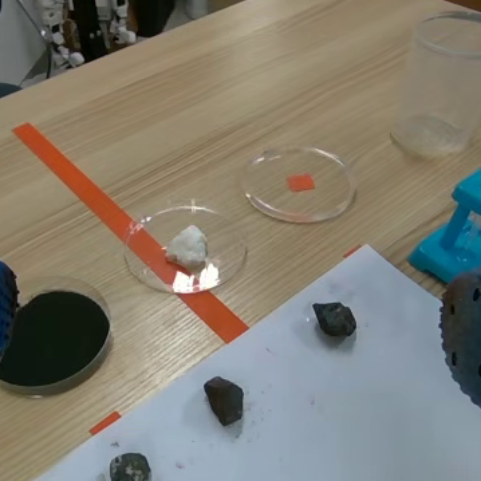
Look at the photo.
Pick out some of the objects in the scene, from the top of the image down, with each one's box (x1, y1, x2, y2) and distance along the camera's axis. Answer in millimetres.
- clear petri dish: [241, 147, 356, 224]; 435 mm
- clear petri dish: [125, 201, 247, 293]; 390 mm
- white rock: [166, 225, 208, 271]; 379 mm
- dark rock: [314, 301, 356, 336]; 327 mm
- dark rock: [204, 376, 244, 426]; 296 mm

